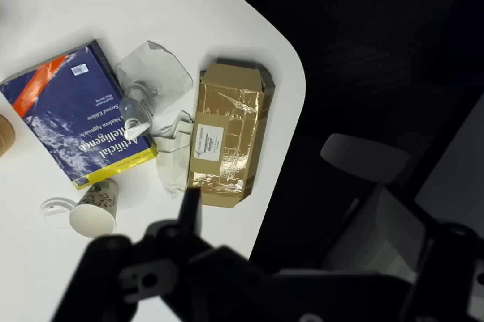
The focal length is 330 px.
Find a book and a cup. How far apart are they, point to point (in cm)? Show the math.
Book: at (64, 95), depth: about 59.6 cm
Cup: at (93, 213), depth: about 64.8 cm
Offset across the image: about 22.4 cm
Depth offset = 64.8 - 59.6 = 5.2 cm
Distance = sqrt(offset across the image^2 + depth offset^2) = sqrt(22.4^2 + 5.2^2) = 23.0 cm
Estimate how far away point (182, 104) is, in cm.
67.7
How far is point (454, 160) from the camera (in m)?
1.593
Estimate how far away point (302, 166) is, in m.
1.431
